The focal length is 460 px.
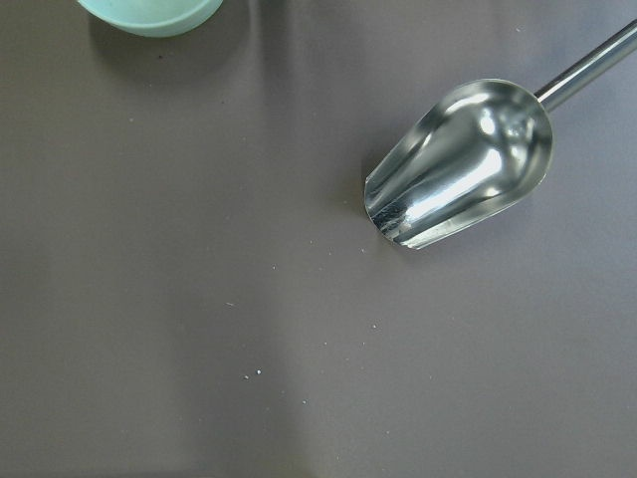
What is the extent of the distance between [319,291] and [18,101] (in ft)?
0.989

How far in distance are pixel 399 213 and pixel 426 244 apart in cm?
3.4

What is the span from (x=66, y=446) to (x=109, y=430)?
0.128 feet

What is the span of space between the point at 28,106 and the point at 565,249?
467 mm

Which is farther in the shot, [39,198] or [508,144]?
[39,198]

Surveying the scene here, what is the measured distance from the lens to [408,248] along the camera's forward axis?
38.2cm

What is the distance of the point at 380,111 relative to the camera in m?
0.386

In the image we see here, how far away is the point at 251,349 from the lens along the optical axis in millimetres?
381

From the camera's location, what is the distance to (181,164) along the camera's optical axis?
15.18 inches

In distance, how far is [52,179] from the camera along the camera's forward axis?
0.386m

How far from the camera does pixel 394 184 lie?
1.207 feet

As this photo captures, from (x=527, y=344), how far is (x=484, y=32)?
26.3 cm

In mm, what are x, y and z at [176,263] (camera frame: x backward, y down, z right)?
(-383, 22, -119)

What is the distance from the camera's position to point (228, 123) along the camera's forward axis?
1.267ft

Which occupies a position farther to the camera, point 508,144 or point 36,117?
point 36,117

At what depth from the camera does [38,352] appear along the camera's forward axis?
38.2 centimetres

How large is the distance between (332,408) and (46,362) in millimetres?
241

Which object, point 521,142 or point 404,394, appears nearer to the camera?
point 521,142

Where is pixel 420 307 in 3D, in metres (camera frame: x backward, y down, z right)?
(-0.381, 0.058, 0.083)

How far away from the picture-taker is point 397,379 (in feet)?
1.245

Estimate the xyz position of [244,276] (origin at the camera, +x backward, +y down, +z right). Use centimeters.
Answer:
(-38.2, 3.2, -6.3)
